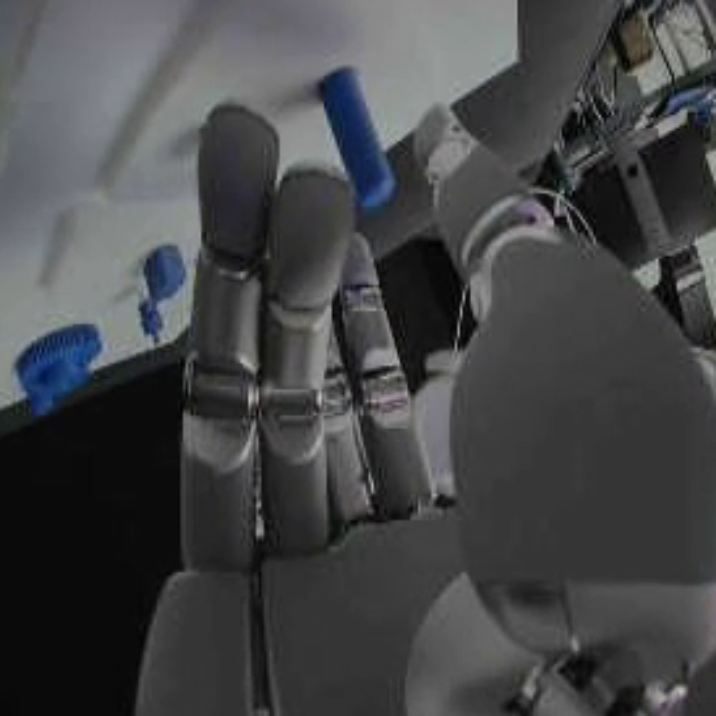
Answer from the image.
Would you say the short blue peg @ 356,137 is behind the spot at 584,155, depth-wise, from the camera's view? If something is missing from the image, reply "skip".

no

